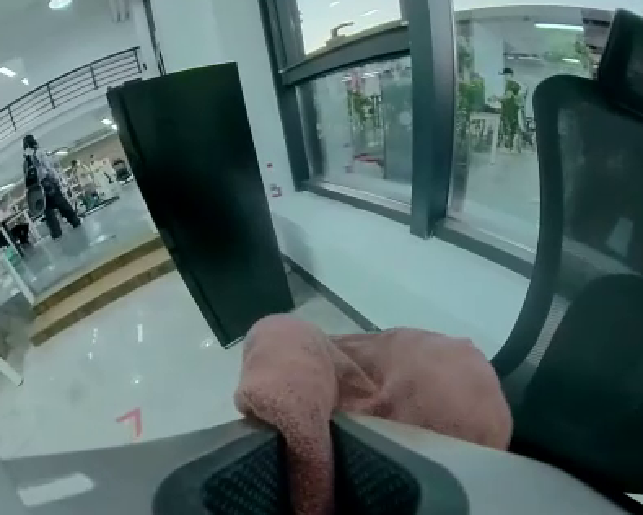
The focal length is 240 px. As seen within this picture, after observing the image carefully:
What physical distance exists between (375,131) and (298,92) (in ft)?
2.005

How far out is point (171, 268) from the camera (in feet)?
5.819

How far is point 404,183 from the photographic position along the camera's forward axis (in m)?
0.996

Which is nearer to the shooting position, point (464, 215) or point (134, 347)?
point (464, 215)

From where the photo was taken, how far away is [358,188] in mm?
1267

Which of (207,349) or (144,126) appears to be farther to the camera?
(207,349)

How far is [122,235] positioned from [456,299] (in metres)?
2.842

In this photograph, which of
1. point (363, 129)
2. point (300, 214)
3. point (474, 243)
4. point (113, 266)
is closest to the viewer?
point (474, 243)

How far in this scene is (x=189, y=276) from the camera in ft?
2.732

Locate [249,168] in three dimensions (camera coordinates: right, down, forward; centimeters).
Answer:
(-24.9, -31.4, 83.3)

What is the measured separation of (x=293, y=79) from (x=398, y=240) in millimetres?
1004

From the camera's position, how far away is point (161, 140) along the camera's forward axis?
62.8 centimetres

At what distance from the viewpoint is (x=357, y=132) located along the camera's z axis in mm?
1114

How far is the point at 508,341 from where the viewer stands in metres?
0.296

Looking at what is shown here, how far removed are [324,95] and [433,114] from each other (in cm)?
74.1

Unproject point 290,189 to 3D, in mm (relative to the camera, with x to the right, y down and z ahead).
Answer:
(-194, -428, 1537)

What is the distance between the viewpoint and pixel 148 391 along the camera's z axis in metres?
0.897

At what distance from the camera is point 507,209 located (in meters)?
0.662

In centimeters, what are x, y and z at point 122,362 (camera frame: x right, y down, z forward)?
(-109.9, 54.6, 105.4)

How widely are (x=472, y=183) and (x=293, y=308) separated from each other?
3.172 feet

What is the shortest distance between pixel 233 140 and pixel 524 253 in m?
0.981

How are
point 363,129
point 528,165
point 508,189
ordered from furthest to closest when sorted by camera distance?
point 363,129 → point 508,189 → point 528,165

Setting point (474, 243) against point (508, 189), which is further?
point (474, 243)
